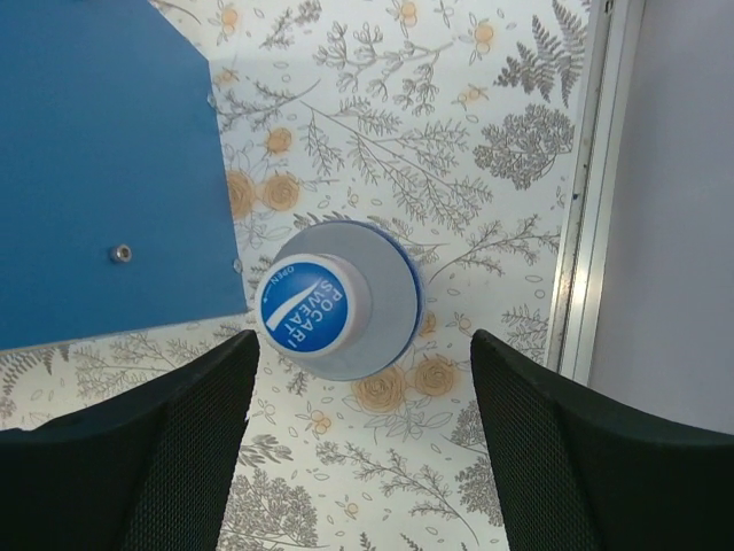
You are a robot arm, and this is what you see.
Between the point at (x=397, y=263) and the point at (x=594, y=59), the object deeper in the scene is the point at (x=594, y=59).
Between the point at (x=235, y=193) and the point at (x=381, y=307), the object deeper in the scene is the point at (x=235, y=193).
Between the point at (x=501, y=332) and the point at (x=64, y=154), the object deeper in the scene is the point at (x=501, y=332).
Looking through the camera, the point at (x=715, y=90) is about 22 centimetres away.
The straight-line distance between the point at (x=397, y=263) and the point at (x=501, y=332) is 18 centimetres.
